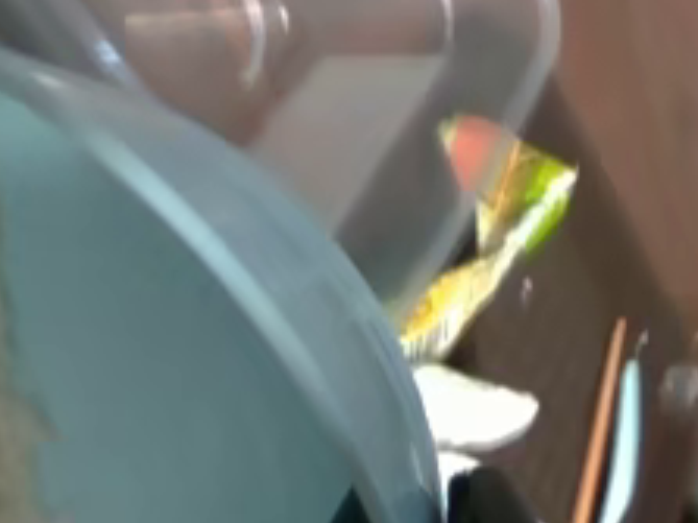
Looking through the camera, pixel (652, 333) is about fifty-five centimetres away.
The z-distance from the camera to pixel (549, 4) is twenty-eight centimetres.
The distance between the lens and pixel (167, 17) is thirty centimetres.
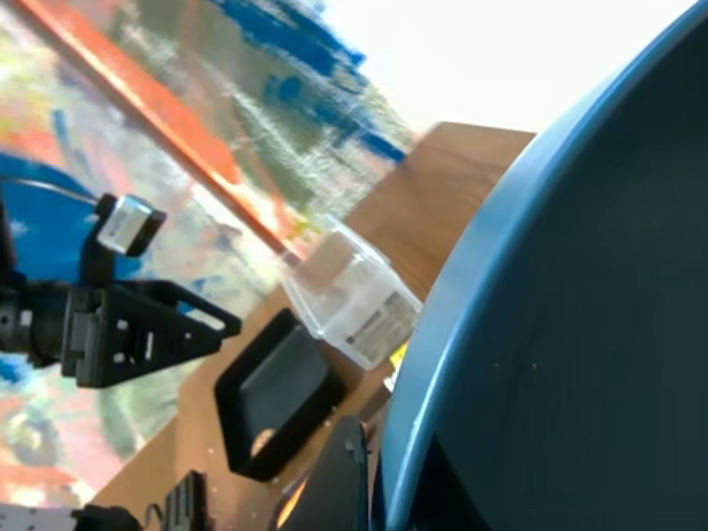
Looking through the camera, pixel (221, 457) is about eighty-one centimetres away.
The z-distance from the camera to pixel (258, 201) is one hundred eight centimetres.
The distance between the lens and pixel (522, 395) is thirteen centimetres.
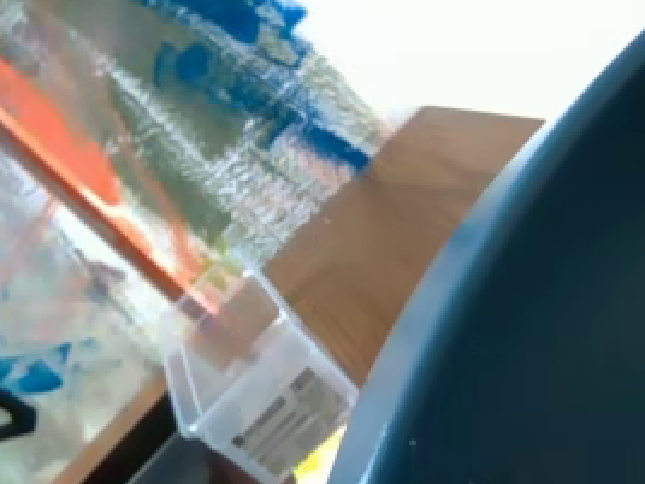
Looking through the camera, pixel (205, 152) is about one hundred seven centimetres away.
The z-distance from the camera to pixel (342, 225) is one hundred one centimetres.
The distance between the lens and pixel (470, 475) is eleven centimetres.
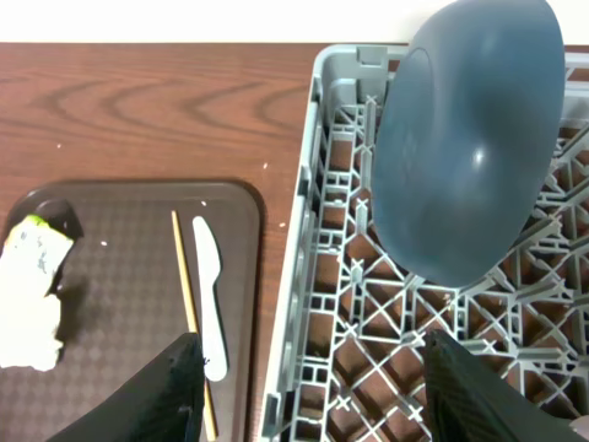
Looking through the camera, pixel (363, 278) is about forty centimetres away.
The z-distance from the camera to pixel (265, 362) is forty centimetres.
The distance between the lens and pixel (163, 65) is fifty-four centimetres.
